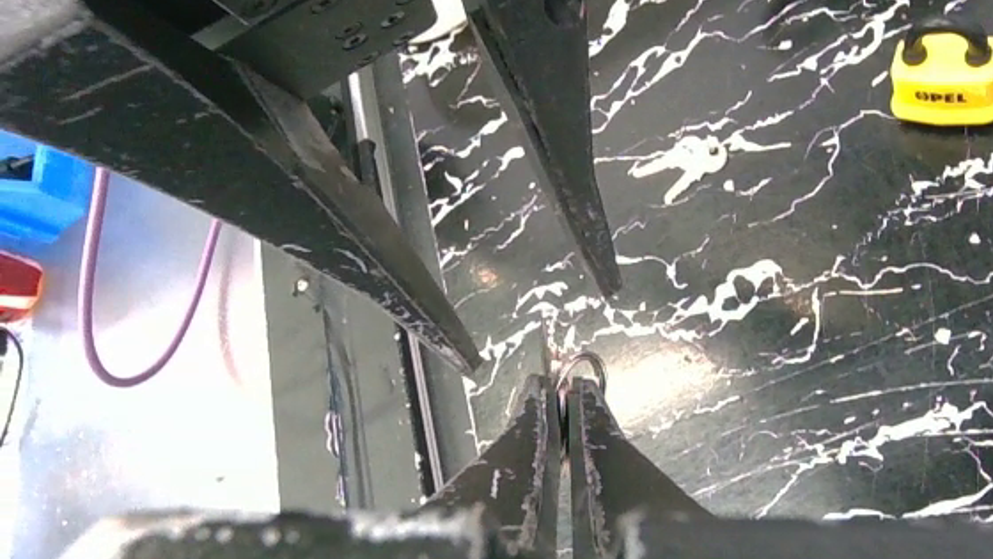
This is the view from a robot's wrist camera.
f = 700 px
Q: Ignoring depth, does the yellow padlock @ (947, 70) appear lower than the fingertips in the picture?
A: No.
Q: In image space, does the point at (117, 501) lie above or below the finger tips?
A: In the 2D image, the point at (117, 501) is below the finger tips.
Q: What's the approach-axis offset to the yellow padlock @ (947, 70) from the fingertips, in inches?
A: Approx. 7.8 inches.
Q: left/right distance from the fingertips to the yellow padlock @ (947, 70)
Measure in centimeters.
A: About 17.2 centimeters right.
